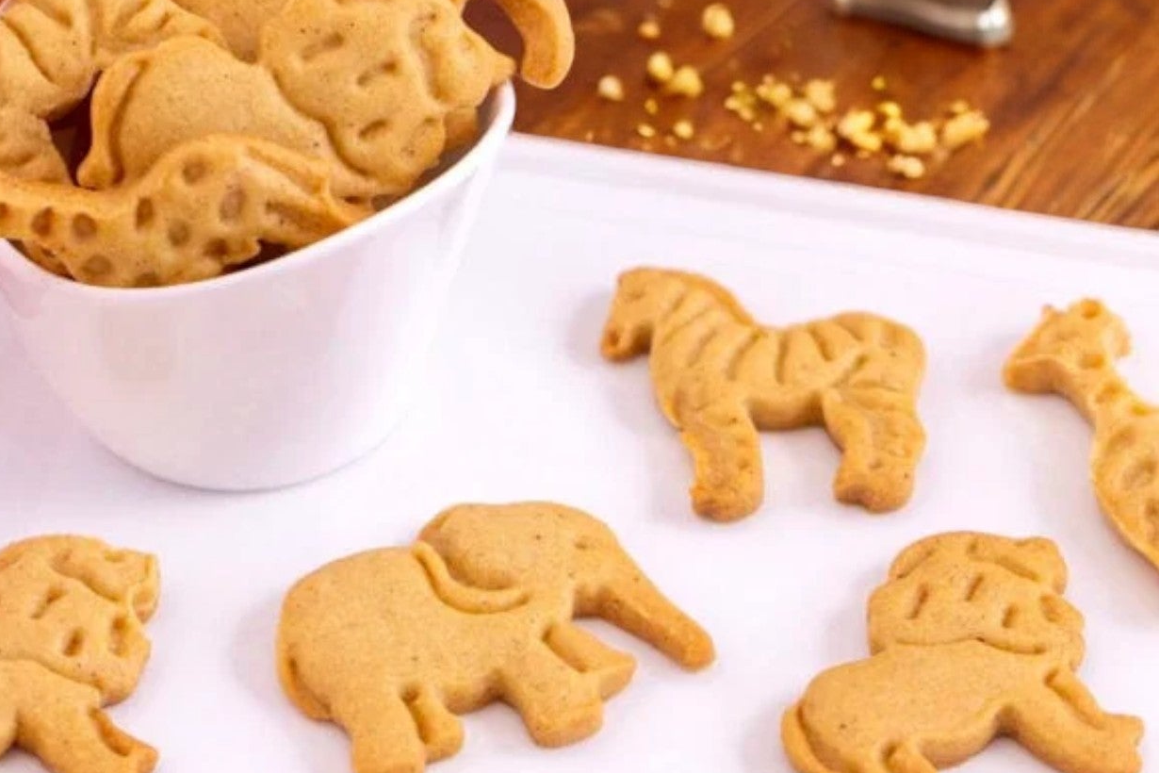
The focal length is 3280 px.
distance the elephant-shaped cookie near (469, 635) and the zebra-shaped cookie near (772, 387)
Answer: 8.2 centimetres
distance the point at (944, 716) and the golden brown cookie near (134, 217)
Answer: 14.2 centimetres
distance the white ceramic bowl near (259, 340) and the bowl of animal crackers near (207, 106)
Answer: 3.9 centimetres
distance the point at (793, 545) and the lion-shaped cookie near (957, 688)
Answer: 4.7 centimetres
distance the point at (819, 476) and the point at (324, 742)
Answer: 10.2 centimetres
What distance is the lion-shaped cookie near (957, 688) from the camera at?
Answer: 48.6 centimetres
